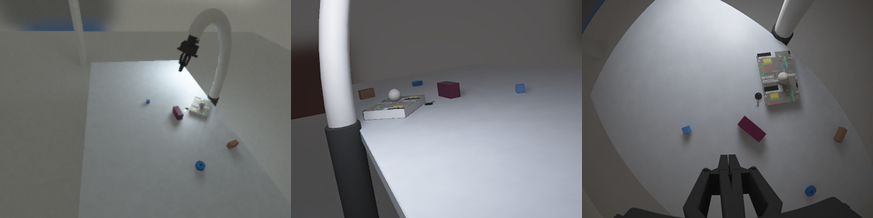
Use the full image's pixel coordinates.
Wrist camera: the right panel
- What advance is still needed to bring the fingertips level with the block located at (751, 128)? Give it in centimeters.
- ~27.9cm.
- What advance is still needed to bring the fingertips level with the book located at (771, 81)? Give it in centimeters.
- ~28.9cm.
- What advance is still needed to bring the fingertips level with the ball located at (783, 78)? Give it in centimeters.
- ~24.6cm.
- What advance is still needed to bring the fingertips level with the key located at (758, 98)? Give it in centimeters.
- ~32.0cm.
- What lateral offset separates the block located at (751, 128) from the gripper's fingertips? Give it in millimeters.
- Right 87mm.
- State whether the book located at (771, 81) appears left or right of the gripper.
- Right.
